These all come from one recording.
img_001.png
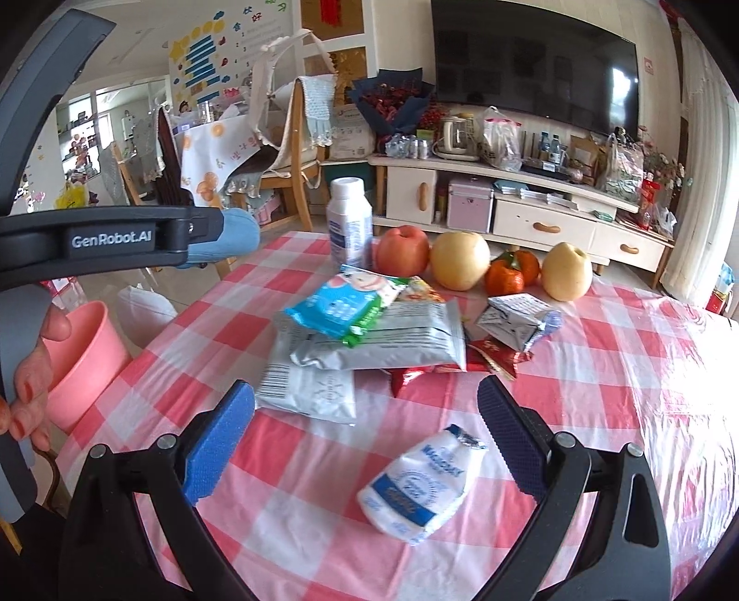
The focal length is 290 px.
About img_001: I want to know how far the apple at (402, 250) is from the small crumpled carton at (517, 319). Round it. 0.18 m
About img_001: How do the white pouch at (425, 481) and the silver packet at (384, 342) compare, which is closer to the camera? the white pouch
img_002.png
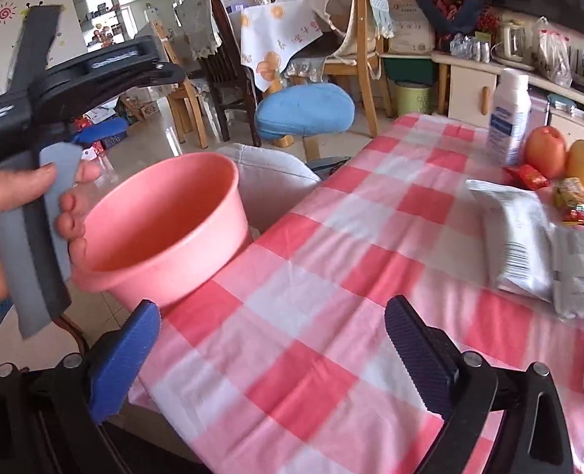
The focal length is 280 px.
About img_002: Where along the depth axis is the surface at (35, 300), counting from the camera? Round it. 0.10 m
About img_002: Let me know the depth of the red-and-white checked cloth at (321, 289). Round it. 0.23 m
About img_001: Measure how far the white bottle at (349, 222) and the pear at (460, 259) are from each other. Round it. 0.14 m
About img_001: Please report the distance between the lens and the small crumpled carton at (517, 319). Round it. 0.22 m
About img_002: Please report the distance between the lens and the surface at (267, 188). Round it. 0.39 m
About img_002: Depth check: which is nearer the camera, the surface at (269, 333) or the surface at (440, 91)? the surface at (269, 333)
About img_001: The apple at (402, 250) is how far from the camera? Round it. 0.35 m
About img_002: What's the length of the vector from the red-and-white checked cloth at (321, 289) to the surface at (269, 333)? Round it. 0.06 m
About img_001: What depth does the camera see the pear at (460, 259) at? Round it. 0.33 m
